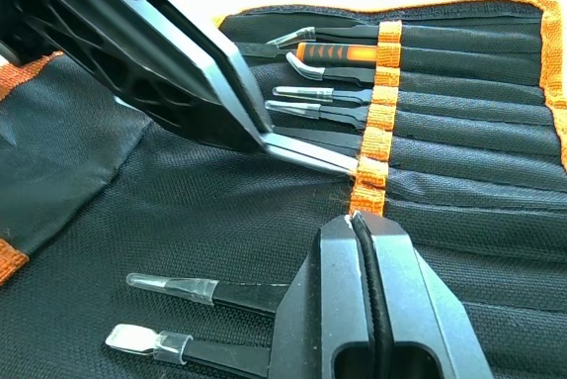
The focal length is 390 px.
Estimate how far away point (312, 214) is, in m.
0.13
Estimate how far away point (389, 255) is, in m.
0.07
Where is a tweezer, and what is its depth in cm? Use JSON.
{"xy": [359, 34], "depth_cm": 19.0}
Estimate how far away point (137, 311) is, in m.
0.11
